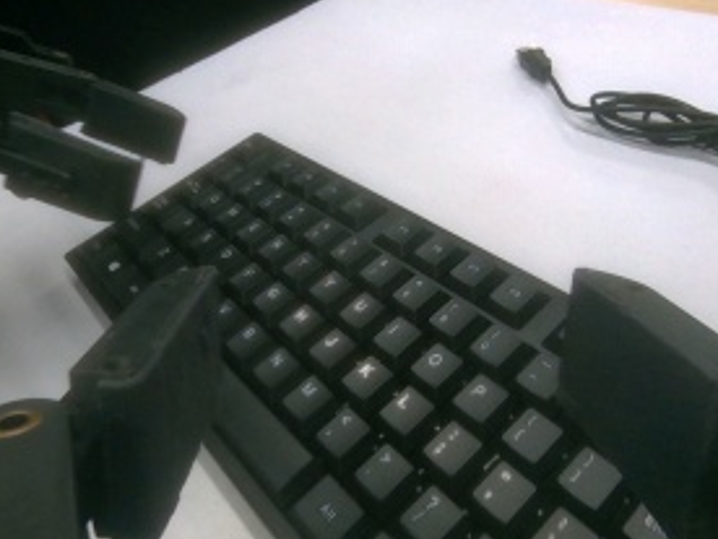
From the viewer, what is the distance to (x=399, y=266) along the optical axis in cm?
22.6

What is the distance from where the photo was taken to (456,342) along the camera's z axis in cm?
19.7

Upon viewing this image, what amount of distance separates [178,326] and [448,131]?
274 millimetres

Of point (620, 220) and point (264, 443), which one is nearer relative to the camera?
point (264, 443)

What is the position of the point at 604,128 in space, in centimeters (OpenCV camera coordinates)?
(13.1, -7.5, 30.5)

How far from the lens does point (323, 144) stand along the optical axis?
34.3 cm

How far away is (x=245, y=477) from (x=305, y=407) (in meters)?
0.029

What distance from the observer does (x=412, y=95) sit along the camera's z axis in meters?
0.367

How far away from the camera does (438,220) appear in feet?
0.904

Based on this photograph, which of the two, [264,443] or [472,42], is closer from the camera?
[264,443]

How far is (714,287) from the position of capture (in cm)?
22.1

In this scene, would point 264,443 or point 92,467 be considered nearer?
point 92,467

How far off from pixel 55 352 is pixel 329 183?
0.151 meters

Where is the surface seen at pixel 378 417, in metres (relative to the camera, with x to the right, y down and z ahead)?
(0.006, 0.048, 0.183)

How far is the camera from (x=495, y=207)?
10.86 inches

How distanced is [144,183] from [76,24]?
0.235 metres

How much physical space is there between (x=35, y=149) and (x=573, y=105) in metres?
0.264

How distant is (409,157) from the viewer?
0.317 metres

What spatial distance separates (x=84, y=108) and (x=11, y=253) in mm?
135

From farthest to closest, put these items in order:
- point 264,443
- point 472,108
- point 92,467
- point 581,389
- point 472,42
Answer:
point 472,42
point 472,108
point 264,443
point 581,389
point 92,467

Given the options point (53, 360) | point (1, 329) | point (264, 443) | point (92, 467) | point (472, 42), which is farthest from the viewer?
point (472, 42)

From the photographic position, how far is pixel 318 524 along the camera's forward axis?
16.3cm

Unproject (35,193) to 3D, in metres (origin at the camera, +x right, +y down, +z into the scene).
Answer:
(-0.103, -0.024, 0.175)
